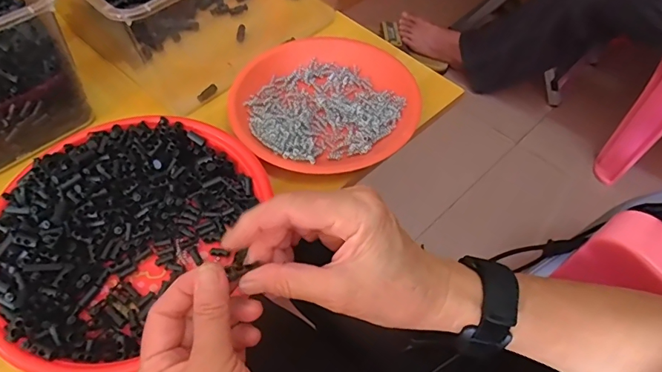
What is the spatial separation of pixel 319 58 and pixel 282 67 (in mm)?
45

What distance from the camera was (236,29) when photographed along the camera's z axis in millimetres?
574

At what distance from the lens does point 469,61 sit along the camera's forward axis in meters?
1.217

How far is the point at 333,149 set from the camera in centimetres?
45.8

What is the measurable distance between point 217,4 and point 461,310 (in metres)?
0.514

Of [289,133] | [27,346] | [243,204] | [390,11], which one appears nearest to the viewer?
[27,346]

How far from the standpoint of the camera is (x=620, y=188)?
1041 mm

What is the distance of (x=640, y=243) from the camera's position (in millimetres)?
419

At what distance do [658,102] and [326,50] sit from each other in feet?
2.761

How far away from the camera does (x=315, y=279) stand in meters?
0.259

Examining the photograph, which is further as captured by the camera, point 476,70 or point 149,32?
point 476,70

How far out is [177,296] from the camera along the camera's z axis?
26.9cm

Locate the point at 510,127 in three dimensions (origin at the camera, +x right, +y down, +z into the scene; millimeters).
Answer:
(464, -152, 1167)

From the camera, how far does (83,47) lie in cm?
55.3

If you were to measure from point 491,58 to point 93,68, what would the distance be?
0.961 meters

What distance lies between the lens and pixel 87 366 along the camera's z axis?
1.051 ft

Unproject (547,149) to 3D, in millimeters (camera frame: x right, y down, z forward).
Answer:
(540, -92, 1130)

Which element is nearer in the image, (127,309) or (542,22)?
(127,309)

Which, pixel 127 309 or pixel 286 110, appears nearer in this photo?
pixel 127 309

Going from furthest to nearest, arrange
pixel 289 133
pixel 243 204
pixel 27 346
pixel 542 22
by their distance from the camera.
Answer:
pixel 542 22, pixel 289 133, pixel 243 204, pixel 27 346

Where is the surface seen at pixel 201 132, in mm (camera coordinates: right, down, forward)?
(-126, -52, 440)

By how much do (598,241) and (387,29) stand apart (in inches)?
38.69

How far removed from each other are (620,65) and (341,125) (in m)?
1.140
